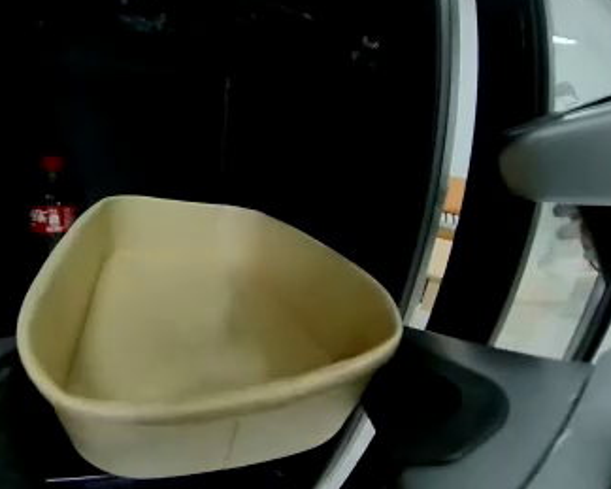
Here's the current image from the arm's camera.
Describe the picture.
An empty beige bowl with rounded corners sits in front of a dark background, with a red-labelled bottle behind it on the left and a bright room visible on the right.
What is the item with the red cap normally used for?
holding a drink
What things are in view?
An empty beige bowl, a bottle with a red cap and red label, and grey and black gripper parts.
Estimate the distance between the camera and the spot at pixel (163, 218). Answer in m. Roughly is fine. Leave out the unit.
0.17
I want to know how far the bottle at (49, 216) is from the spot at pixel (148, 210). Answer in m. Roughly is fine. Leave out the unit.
0.19
